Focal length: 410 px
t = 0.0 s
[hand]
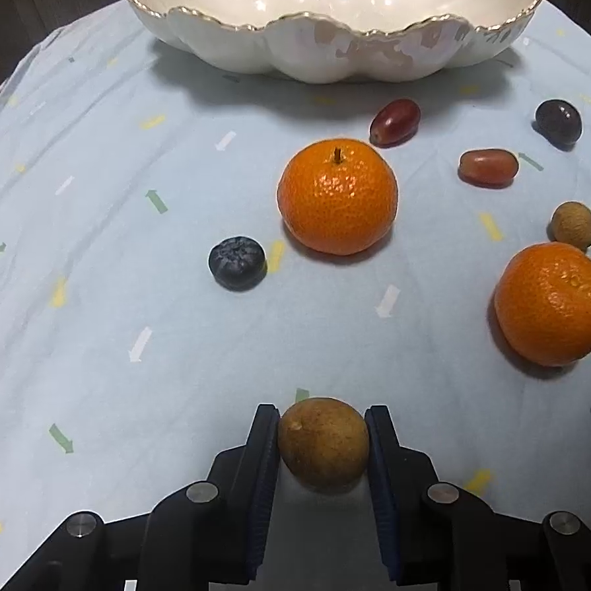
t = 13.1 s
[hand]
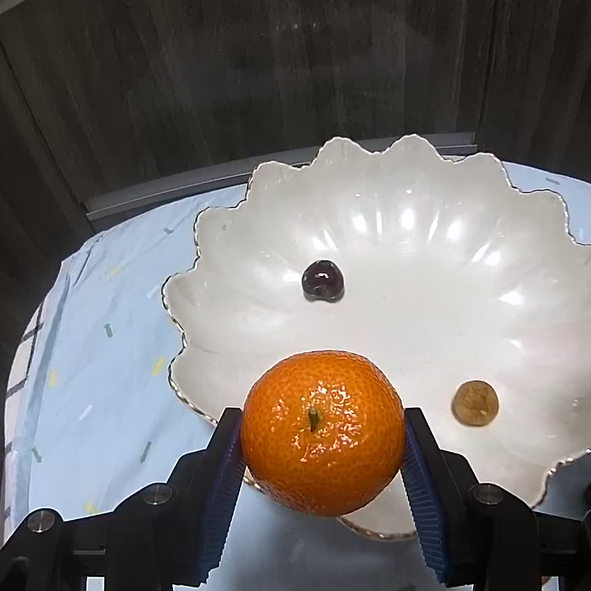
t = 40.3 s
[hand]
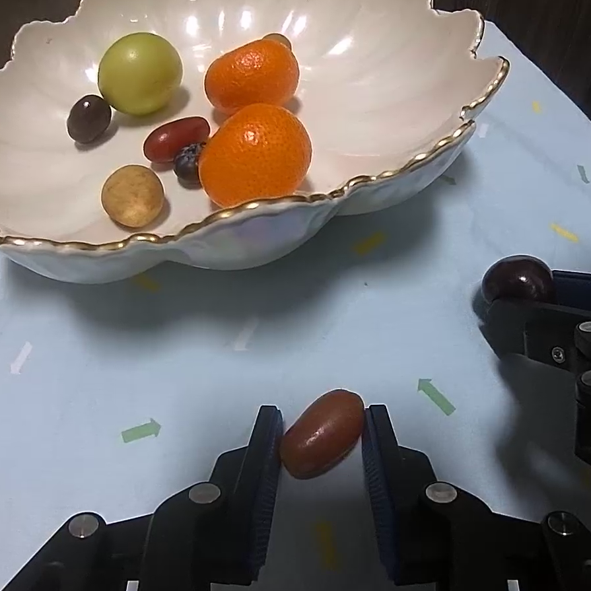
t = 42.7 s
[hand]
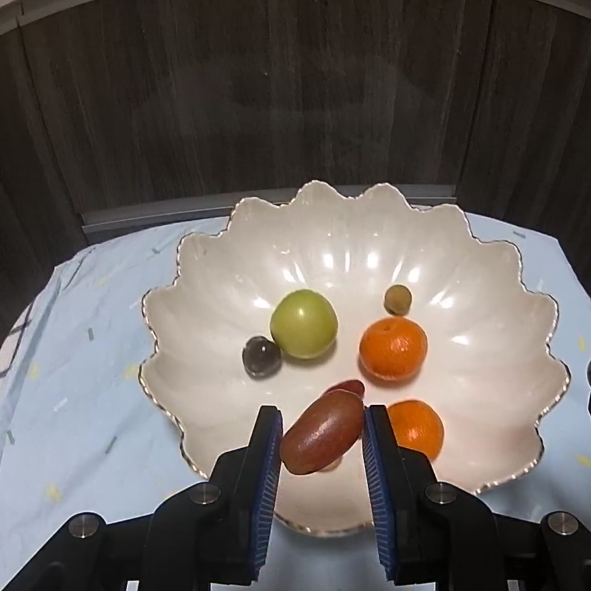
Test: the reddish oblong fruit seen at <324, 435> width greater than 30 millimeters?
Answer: no
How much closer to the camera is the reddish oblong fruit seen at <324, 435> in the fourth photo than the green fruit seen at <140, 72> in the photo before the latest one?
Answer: 55 millimeters
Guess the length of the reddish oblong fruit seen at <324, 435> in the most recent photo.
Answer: approximately 31 millimeters
